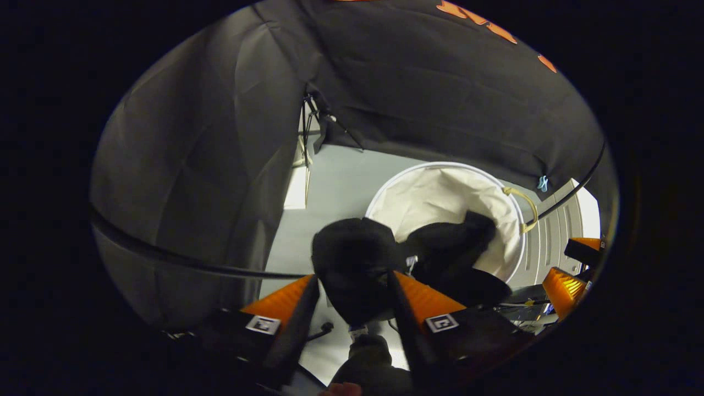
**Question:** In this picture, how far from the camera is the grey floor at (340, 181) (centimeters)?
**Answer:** Approximately 89 cm.

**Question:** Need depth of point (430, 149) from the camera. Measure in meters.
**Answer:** Approximately 0.91 m.

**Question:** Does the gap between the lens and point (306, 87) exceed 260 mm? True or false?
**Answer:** True.

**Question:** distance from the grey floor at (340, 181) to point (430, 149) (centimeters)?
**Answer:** Approximately 57 cm.

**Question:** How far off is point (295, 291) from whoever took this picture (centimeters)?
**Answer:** Approximately 12 cm.

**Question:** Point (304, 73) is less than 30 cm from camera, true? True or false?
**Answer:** False.

